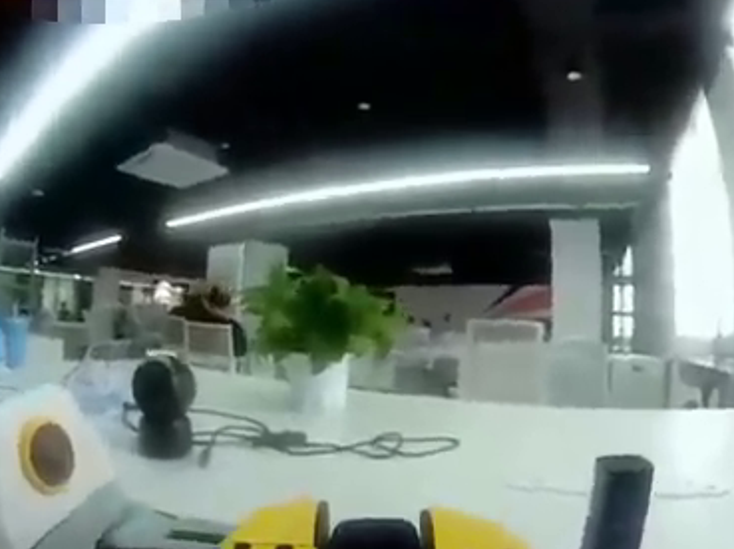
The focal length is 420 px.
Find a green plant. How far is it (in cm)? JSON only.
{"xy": [317, 313], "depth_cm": 85.8}
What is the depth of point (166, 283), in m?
4.61
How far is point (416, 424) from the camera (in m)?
0.81
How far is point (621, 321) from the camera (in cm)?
466.4
